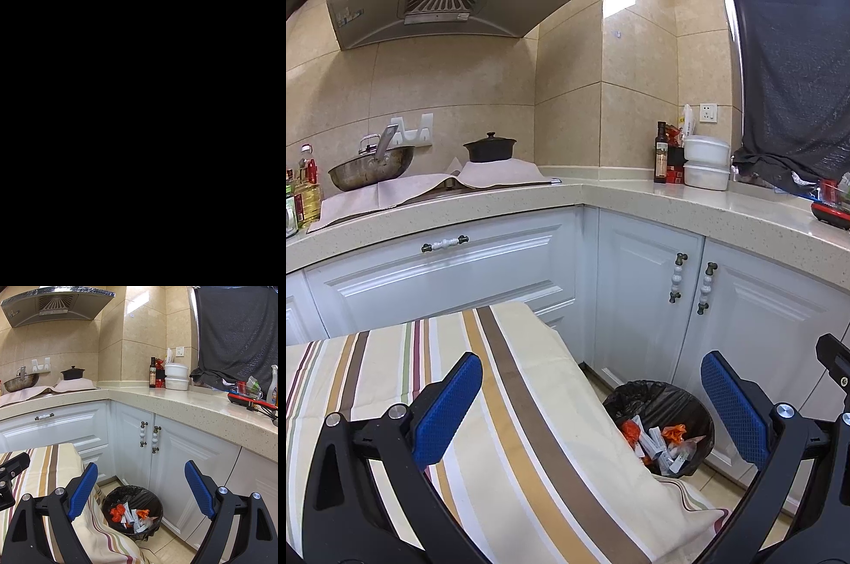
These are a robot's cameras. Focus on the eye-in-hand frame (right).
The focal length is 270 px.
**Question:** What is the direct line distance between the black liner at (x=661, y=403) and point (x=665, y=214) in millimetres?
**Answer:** approximately 461 millimeters

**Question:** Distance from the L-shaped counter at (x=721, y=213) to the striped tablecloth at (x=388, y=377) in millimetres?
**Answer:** approximately 645 millimeters

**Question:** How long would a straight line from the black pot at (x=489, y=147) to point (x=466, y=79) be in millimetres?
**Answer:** approximately 485 millimeters

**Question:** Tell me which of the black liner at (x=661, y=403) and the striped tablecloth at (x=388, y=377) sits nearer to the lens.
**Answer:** the striped tablecloth

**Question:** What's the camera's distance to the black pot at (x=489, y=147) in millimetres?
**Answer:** approximately 801 millimeters

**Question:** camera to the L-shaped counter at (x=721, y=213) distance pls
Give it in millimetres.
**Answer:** approximately 417 millimeters

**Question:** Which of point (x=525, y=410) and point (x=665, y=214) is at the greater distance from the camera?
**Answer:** point (x=665, y=214)

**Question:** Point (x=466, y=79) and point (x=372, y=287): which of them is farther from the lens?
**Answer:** point (x=466, y=79)

